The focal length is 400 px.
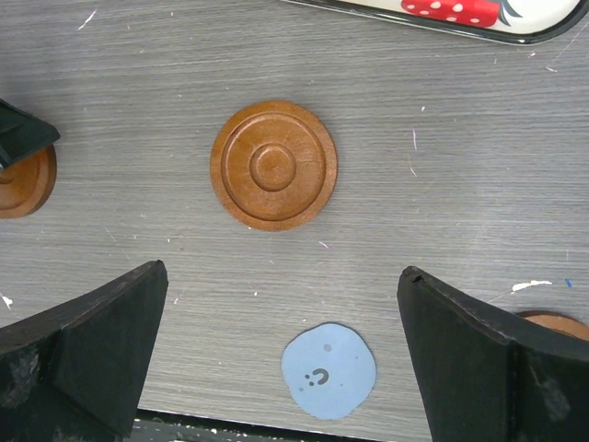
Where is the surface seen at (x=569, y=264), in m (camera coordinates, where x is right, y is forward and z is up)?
(0.217, 0.314, -0.035)

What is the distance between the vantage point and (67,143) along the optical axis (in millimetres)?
376

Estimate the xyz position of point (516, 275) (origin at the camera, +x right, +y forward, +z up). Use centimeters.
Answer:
(17.9, 32.2, -4.4)

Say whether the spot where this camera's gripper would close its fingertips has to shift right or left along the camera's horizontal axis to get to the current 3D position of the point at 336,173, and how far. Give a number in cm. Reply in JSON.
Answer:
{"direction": "right", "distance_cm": 4.0}

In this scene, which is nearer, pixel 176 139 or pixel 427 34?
pixel 427 34

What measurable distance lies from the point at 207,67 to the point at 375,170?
0.559 feet

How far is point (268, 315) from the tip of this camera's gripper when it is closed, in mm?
221

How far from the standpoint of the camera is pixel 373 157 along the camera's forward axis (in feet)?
1.09

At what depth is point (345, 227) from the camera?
34.1 cm

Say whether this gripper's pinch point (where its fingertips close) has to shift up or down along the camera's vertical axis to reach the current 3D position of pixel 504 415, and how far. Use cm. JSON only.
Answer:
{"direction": "down", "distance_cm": 1.8}

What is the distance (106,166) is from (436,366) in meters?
0.35

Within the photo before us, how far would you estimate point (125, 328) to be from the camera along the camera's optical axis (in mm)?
113

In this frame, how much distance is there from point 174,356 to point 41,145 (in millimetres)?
223

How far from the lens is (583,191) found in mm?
307

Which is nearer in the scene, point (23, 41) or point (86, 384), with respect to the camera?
point (86, 384)

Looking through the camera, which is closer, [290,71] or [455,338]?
[455,338]

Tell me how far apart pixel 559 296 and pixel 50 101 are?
48.1cm

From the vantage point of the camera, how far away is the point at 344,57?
1.072ft

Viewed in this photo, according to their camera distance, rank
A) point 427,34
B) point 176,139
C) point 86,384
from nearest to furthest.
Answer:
point 86,384
point 427,34
point 176,139

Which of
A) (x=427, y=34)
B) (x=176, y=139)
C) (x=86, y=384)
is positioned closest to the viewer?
(x=86, y=384)

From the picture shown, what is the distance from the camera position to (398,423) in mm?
349

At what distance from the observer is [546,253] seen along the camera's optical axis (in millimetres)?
316

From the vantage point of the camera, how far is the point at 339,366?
35.2 centimetres

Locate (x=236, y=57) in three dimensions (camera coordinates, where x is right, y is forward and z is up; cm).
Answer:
(-5.0, 34.1, 14.0)

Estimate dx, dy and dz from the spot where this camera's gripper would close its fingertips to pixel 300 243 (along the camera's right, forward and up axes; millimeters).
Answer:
(11, 199, 0)

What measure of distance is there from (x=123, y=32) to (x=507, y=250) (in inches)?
14.97

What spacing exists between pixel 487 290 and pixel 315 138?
0.617 feet
